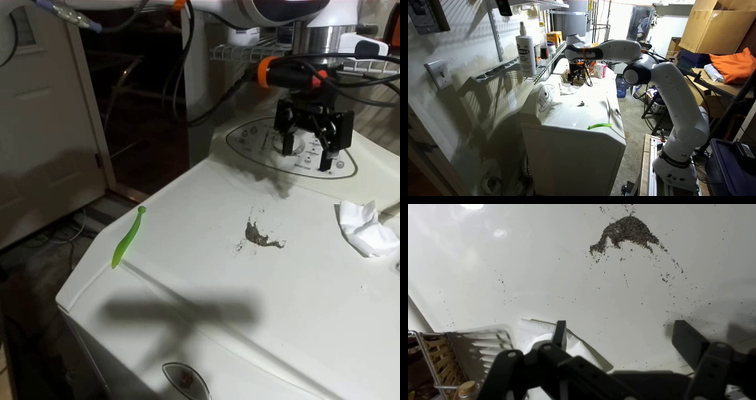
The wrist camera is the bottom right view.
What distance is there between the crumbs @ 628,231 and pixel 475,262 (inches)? I get 9.7 inches.
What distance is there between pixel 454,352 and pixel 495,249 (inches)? I get 8.3 inches.
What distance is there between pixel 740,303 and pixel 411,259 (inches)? I get 21.1 inches.
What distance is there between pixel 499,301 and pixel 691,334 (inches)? I get 11.9 inches.
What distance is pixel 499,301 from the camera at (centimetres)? The camera is 34.3 centimetres from pixel 499,301.
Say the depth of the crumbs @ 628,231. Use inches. 11.0 inches.
